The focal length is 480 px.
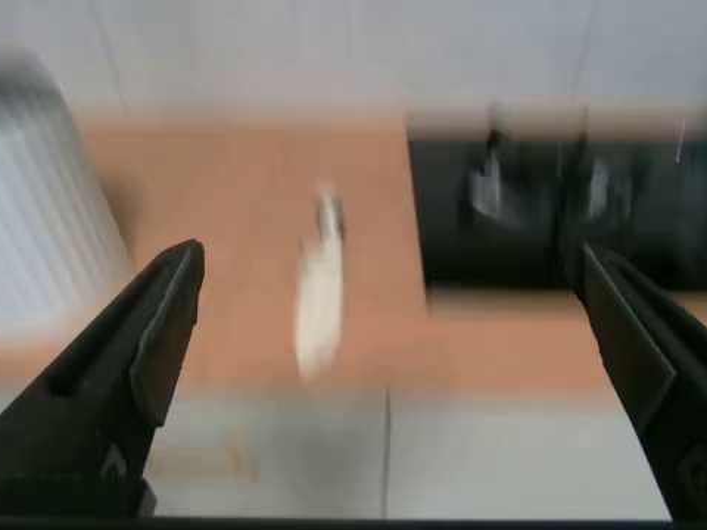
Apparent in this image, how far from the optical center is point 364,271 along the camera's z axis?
1.635 ft

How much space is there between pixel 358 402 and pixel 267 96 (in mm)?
634

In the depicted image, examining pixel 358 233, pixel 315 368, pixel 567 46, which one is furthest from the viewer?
pixel 567 46

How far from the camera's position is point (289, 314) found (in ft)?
1.48

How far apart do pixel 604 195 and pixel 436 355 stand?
34.7 cm

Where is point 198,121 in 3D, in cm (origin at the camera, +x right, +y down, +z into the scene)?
(-26.8, -24.8, 81.9)

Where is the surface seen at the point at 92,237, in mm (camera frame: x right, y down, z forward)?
(-237, -25, 431)

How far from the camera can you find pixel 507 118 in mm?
818

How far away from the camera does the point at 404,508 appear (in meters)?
0.57

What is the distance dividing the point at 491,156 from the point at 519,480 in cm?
41.0

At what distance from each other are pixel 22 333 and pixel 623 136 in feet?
2.69

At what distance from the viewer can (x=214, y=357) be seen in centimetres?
41.3

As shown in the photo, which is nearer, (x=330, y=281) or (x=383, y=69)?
(x=330, y=281)

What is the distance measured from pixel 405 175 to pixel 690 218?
34.9cm

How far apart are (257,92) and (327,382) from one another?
62.2cm

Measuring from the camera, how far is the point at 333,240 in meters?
0.52

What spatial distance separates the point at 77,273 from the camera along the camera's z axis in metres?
0.42

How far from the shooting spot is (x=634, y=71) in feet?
2.60

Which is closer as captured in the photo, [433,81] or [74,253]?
[74,253]

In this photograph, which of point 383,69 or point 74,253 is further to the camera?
point 383,69

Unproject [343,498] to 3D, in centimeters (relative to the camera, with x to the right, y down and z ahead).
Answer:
(-1.2, 27.3, 55.9)

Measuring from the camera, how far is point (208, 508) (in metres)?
0.57

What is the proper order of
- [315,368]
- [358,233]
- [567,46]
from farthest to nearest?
1. [567,46]
2. [358,233]
3. [315,368]
